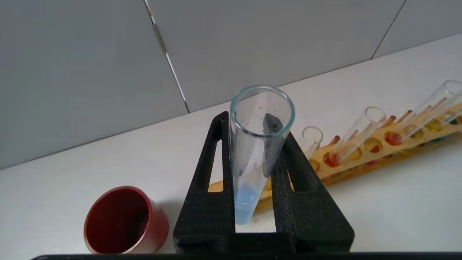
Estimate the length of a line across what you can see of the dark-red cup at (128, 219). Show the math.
True size ≈ 10.1 cm
Endpoints: (85, 220), (166, 219)
Size in the image = √((166 − 85)² + (220 − 219)²) = 81 px
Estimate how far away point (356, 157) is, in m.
0.301
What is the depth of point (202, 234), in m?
0.069
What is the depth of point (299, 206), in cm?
7.5
